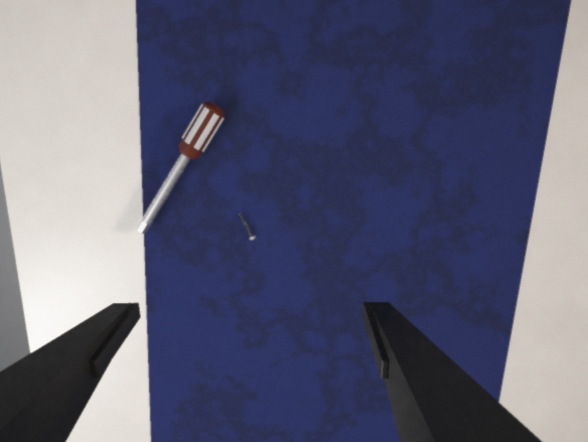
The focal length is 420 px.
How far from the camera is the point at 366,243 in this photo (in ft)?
1.164

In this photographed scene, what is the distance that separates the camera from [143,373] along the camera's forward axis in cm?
38.8

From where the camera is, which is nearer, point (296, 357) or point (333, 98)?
point (333, 98)

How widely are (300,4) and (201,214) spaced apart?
182 millimetres

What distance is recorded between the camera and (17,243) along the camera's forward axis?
364 millimetres

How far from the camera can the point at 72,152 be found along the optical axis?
34.6 centimetres

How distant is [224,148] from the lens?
0.341 m

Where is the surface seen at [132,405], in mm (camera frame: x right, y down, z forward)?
(-155, 176, 396)

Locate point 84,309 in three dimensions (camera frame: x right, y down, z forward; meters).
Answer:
(-0.190, 0.080, 0.376)

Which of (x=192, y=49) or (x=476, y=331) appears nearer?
(x=192, y=49)

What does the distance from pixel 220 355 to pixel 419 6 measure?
0.332m

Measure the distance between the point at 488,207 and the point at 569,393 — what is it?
0.190 m

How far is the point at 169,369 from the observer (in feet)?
1.265

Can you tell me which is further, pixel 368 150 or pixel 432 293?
pixel 432 293

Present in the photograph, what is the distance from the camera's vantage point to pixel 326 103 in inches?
13.05

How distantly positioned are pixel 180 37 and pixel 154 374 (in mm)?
294

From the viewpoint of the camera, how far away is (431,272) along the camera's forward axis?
35.9 cm

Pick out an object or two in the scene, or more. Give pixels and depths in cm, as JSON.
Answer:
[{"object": "bolt", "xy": [246, 226], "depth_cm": 35.1}, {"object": "screwdriver", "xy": [189, 150], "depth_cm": 32.4}]
